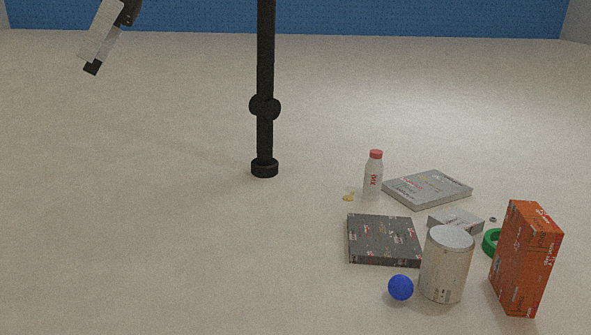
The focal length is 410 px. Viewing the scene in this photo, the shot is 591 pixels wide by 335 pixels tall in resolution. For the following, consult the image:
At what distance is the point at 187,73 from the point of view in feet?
7.20

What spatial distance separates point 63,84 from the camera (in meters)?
1.90

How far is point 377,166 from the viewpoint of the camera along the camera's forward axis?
0.94 m

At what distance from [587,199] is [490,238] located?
15.35 inches

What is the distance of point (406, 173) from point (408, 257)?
0.42 m

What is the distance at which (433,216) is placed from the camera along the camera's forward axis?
2.848 ft

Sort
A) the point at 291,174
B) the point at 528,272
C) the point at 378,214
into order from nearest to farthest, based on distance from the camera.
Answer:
the point at 528,272 → the point at 378,214 → the point at 291,174

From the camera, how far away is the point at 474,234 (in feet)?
2.81

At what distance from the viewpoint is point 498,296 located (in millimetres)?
684

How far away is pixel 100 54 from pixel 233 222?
0.41 meters

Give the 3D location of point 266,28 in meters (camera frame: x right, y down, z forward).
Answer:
(-0.065, -0.315, 0.931)

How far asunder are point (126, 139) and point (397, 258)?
93.3 cm

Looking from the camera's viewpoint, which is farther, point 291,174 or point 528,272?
point 291,174

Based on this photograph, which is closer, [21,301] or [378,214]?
[21,301]

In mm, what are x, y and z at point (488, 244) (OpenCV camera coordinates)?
(371, 148, 790)

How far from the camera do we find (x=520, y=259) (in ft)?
2.02

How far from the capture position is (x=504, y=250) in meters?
0.68

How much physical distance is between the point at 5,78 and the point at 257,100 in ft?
5.37

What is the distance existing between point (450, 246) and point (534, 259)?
11.7cm

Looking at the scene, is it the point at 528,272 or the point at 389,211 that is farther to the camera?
the point at 389,211

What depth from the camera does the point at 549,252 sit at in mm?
596

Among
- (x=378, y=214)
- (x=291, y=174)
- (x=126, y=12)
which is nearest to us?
(x=126, y=12)

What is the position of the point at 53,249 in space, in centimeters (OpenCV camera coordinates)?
(-45.4, 15.3, 77.1)
